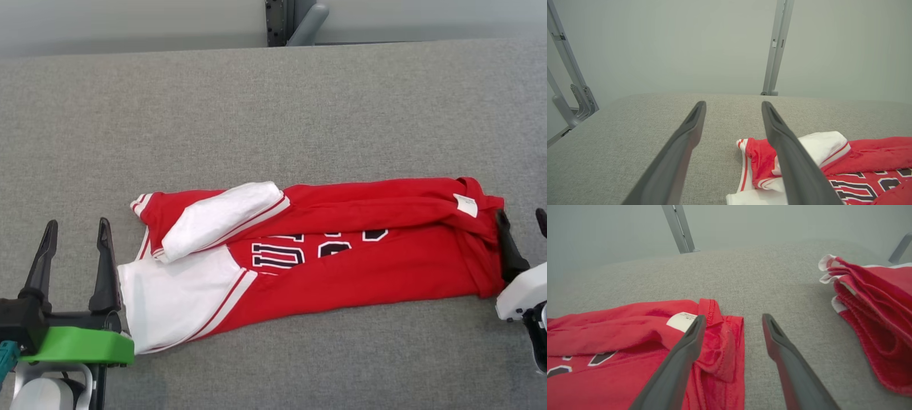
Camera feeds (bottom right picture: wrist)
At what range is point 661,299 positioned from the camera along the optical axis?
8.32 inches

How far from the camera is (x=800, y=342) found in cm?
14.4

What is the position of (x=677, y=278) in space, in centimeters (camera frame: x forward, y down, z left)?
(24.8, -5.1, 9.1)

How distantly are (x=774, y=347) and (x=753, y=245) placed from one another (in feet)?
0.979

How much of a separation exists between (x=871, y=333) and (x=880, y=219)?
28.61 inches

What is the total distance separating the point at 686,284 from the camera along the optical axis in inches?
9.16

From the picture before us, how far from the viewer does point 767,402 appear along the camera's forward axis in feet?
0.374

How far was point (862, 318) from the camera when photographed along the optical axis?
0.450ft

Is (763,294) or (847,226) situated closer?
(763,294)

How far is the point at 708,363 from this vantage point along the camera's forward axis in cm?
11.4

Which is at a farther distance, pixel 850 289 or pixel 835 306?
pixel 835 306

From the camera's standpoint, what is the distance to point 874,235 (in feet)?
1.899

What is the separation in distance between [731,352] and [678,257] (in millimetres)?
280

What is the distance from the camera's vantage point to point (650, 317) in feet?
0.476

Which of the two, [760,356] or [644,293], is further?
[644,293]

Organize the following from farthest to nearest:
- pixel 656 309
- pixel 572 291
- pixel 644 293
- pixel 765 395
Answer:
pixel 572 291
pixel 644 293
pixel 656 309
pixel 765 395

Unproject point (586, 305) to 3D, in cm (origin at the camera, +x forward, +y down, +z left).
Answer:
(22.3, -0.2, 23.5)

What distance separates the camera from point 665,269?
0.281 meters

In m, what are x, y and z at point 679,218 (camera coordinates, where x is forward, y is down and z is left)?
(0.553, -0.353, 0.199)

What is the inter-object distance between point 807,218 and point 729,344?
0.646 meters

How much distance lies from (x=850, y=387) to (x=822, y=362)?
0.088 ft

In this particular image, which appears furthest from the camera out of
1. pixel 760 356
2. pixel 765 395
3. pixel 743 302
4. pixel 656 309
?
pixel 743 302

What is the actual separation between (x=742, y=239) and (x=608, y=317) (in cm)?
57.5
